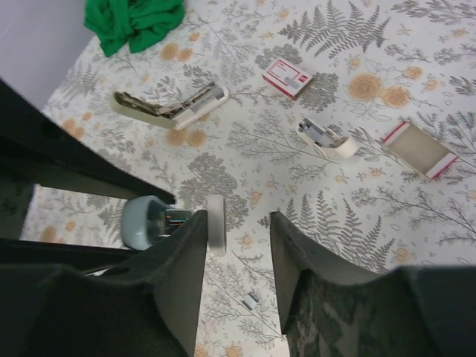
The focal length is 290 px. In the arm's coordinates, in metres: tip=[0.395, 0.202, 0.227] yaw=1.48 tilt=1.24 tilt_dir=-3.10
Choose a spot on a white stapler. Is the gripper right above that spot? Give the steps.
White stapler: pixel (341, 149)
Where the gripper would land: (309, 255)
Error right in the picture ≈ 0.050 m
Error up in the picture ≈ 0.099 m
Picture right, in the arm's axes = (cos(yaw), sin(yaw)) = (cos(1.48), sin(1.48)) = (0.091, 0.996)
Picture up, in the arm's axes = (-sin(yaw), cos(yaw)) = (-0.996, 0.091)
Move = error right * picture right + error up * picture up = 0.050 * (0.091, 0.996) + 0.099 * (-0.996, 0.091) = (-0.094, 0.059) m
New position = tip + move = (0.395, 0.202) + (-0.094, 0.059) = (0.301, 0.261) m
Length of the move = sqrt((-0.094)^2 + 0.059^2) = 0.111 m
Lined up (within 0.02 m)? 0.111 >= 0.02, so no
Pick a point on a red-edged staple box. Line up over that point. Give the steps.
Red-edged staple box: pixel (283, 74)
Where the gripper would land: (309, 255)
Error right in the picture ≈ -0.015 m
Error up in the picture ≈ 0.251 m
Picture right, in the arm's axes = (cos(yaw), sin(yaw)) = (cos(1.48), sin(1.48)) = (0.091, 0.996)
Picture up, in the arm's axes = (-sin(yaw), cos(yaw)) = (-0.996, 0.091)
Move = error right * picture right + error up * picture up = -0.015 * (0.091, 0.996) + 0.251 * (-0.996, 0.091) = (-0.251, 0.008) m
New position = tip + move = (0.395, 0.202) + (-0.251, 0.008) = (0.144, 0.210) m
Length of the move = sqrt((-0.251)^2 + 0.008^2) = 0.251 m
Lined up before moving (within 0.02 m)? 0.251 >= 0.02, so no
